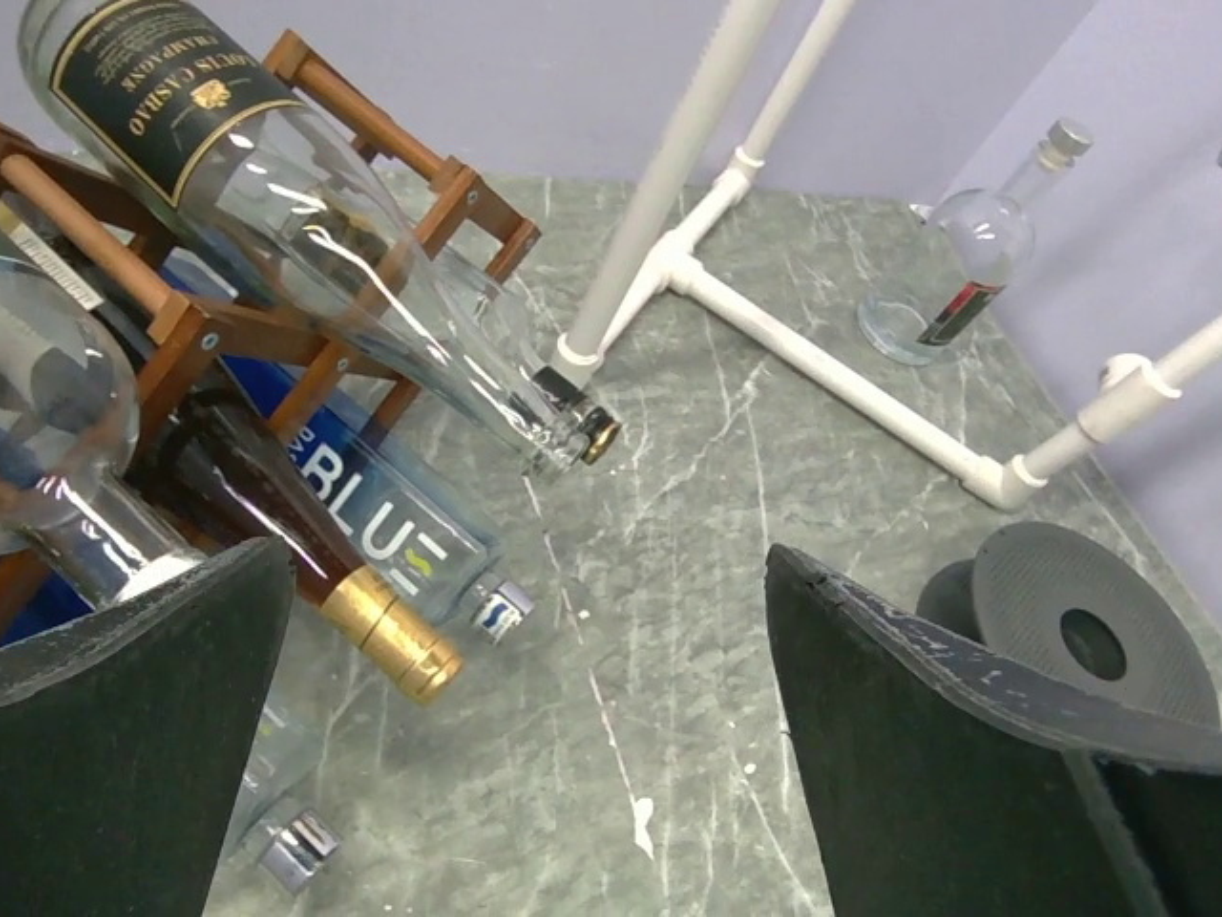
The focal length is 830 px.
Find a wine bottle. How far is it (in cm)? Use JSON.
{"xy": [205, 134], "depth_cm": 33.3}
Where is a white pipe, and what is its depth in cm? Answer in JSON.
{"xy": [715, 94], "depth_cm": 43.9}
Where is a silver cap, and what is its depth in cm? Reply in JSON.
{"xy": [306, 841], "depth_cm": 34.9}
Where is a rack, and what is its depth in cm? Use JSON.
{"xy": [205, 329], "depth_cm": 30.4}
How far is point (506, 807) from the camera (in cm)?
46.3
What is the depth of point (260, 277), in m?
0.349
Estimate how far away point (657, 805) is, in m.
0.490
